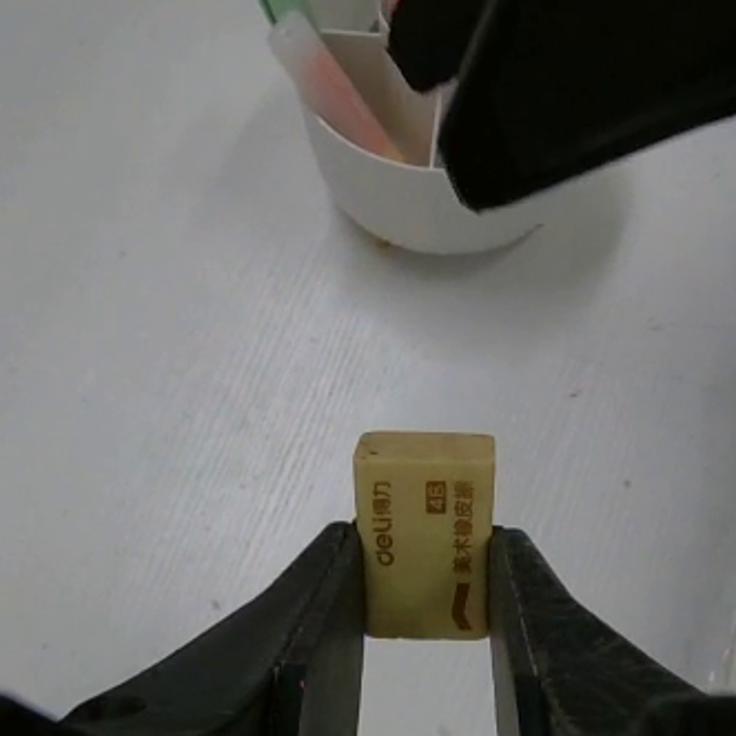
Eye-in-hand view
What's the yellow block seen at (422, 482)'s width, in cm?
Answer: 2.0 cm
